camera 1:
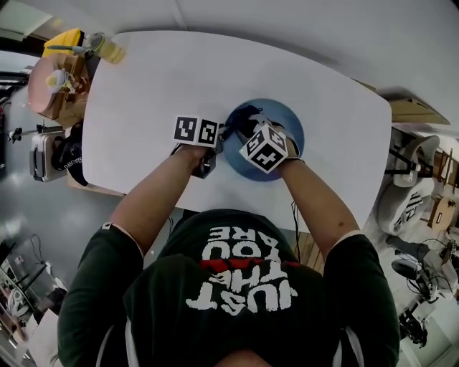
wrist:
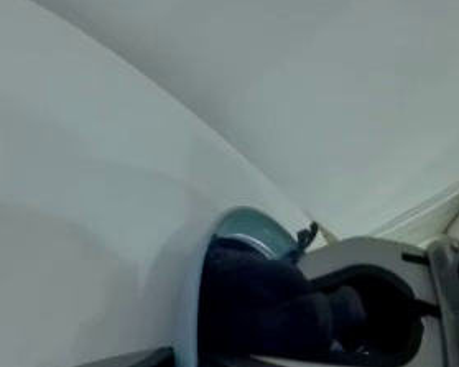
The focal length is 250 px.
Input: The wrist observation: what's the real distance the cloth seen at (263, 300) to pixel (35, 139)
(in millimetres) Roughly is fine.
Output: 155
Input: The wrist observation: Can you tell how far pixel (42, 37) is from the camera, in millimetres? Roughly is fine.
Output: 179
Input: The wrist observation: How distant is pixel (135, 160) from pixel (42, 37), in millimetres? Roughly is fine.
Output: 152
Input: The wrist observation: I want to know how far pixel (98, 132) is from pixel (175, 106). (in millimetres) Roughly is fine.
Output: 174
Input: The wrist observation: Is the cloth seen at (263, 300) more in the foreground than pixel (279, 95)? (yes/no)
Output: yes
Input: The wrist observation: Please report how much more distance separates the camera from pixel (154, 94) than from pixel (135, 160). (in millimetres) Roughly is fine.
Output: 103
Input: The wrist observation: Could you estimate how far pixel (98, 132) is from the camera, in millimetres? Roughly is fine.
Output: 175
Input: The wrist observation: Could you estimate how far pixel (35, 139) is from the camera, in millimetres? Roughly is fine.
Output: 122
